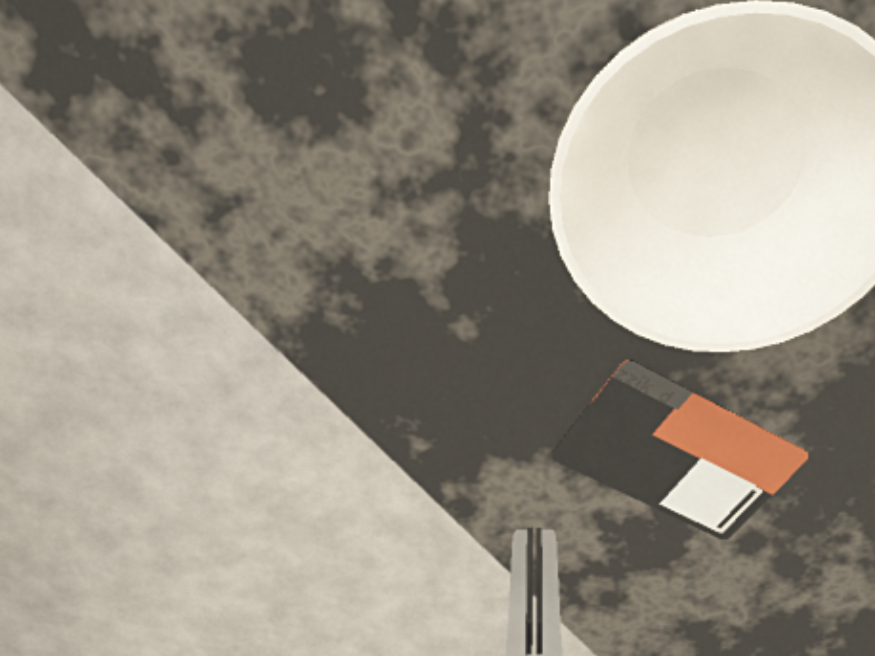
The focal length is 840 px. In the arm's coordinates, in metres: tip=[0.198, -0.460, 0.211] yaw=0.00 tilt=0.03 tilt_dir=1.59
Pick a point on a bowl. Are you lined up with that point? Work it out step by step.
Bowl: at (740, 176)
Going straight down, the gripper lands at: (536, 166)
Offset right in the picture ≈ 0.065 m
Offset up in the picture ≈ -0.002 m
Picture right, in the arm's axes = (cos(yaw), sin(yaw)) = (cos(0.00), sin(0.00)) = (1.000, 0.000)
Picture up, in the arm's axes = (-sin(yaw), cos(yaw)) = (0.000, 1.000)
Move = offset right × picture right + offset up × picture up = 0.065 × (1.000, 0.000) + (-0.002) × (0.000, 1.000) = (0.065, -0.002) m
Target = tip + move = (0.198, -0.460) + (0.065, -0.002) = (0.263, -0.462) m
Distance to move = √(0.065² + (-0.002)²) = 0.065 m
Lined up (within 0.02 m)? 0.065 ≥ 0.02, so no
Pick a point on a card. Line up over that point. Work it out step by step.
Card: at (677, 452)
Going straight down, the gripper lands at: (536, 166)
Offset right in the picture ≈ 0.054 m
Offset up in the picture ≈ -0.116 m
Picture right, in the arm's axes = (cos(yaw), sin(yaw)) = (cos(0.00), sin(0.00)) = (1.000, 0.000)
Picture up, in the arm's axes = (-sin(yaw), cos(yaw)) = (0.000, 1.000)
Move = offset right × picture right + offset up × picture up = 0.054 × (1.000, 0.000) + (-0.116) × (0.000, 1.000) = (0.054, -0.116) m
Target = tip + move = (0.198, -0.460) + (0.054, -0.116) = (0.252, -0.576) m
Distance to move = √(0.054² + (-0.116)²) = 0.128 m
Lined up before the move (within 0.02 m)? 0.128 ≥ 0.02, so no
